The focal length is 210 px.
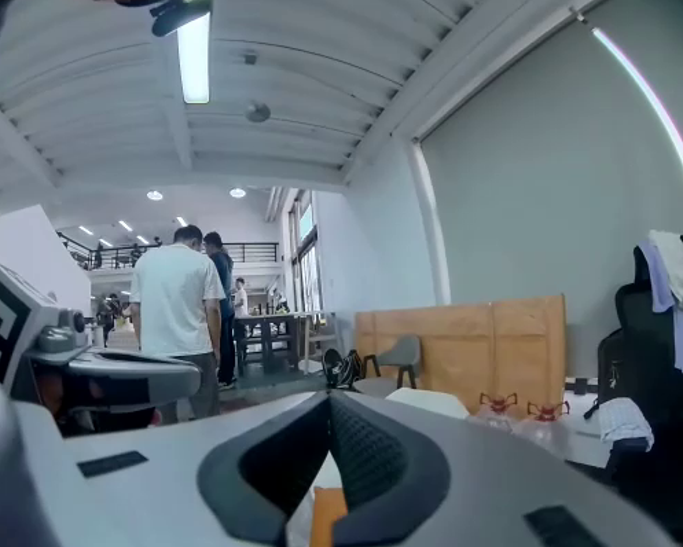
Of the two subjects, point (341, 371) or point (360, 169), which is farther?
point (360, 169)

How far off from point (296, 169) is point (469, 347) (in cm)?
266.6

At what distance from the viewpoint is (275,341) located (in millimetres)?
2769

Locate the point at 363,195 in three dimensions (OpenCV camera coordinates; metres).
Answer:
(0.277, -0.966, 2.486)

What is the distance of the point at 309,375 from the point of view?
2.29 m

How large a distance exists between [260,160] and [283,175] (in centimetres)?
35.6

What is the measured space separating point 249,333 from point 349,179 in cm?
265.7

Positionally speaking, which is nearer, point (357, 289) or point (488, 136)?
point (488, 136)

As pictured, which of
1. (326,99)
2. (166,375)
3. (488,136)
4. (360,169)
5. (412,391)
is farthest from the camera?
(360,169)

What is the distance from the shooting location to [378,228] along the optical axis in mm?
2225

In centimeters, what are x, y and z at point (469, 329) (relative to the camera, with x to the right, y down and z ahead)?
(84.1, 35.4, 120.9)

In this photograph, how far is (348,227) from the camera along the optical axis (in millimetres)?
2852

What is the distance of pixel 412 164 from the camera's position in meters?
1.78

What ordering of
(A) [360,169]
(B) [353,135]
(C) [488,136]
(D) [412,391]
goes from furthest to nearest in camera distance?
(A) [360,169], (B) [353,135], (C) [488,136], (D) [412,391]

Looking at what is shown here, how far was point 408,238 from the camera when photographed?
181.1 cm

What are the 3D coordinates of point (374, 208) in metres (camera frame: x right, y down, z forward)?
(0.376, -0.741, 2.283)

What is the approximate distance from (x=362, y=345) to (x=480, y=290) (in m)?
1.47

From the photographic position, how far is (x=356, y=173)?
103.13 inches

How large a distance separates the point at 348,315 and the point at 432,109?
2543 mm

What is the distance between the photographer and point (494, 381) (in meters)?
1.00

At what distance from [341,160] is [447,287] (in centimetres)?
211.7

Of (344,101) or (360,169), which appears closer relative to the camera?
(344,101)

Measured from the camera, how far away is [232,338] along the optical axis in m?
2.04
